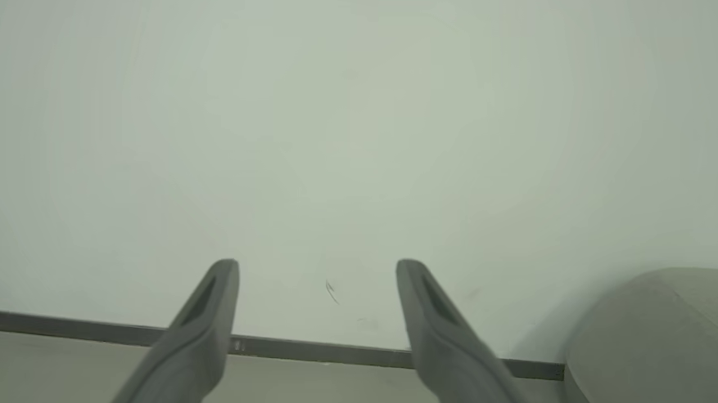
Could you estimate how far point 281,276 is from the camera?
0.648 meters

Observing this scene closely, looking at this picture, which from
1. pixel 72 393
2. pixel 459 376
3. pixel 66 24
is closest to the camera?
pixel 459 376

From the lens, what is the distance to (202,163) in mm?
542

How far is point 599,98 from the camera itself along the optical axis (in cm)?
55.5

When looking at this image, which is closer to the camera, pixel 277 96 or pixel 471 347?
pixel 471 347

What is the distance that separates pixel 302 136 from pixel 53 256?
446 mm

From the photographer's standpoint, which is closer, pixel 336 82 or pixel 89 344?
pixel 336 82

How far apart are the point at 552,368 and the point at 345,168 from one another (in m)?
0.594

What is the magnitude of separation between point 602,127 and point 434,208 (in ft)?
0.826

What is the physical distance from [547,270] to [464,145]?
285 mm

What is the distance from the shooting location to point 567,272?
0.695m

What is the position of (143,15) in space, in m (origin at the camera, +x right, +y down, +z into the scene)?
(-0.252, -0.220, 0.449)

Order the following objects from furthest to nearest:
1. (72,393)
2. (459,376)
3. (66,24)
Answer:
(72,393), (66,24), (459,376)

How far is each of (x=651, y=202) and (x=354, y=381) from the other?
55.5 centimetres

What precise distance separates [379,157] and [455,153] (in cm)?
10.6

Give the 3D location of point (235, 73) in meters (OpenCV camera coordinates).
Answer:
(-0.155, -0.161, 0.493)

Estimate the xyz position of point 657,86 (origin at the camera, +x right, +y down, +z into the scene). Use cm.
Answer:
(39.4, -15.3, 55.3)

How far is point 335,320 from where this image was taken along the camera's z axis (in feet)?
2.307

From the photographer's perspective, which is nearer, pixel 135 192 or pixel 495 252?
pixel 135 192

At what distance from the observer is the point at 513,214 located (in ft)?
2.066

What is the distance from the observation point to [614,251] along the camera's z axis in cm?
67.9

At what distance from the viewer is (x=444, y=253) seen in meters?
0.655

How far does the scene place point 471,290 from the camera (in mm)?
698
